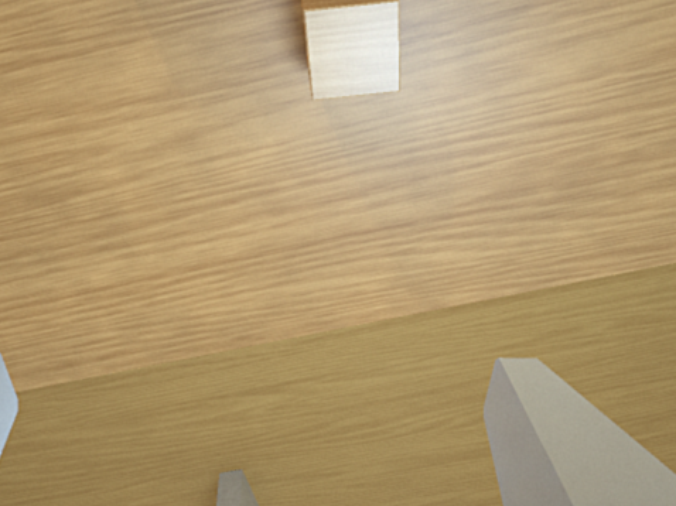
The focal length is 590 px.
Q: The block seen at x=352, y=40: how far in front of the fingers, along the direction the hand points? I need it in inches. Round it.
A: 9 inches
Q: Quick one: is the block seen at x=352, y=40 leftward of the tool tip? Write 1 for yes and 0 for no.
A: 0
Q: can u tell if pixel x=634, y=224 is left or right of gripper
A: right
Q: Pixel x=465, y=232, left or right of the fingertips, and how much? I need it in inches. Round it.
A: 5 inches to the right
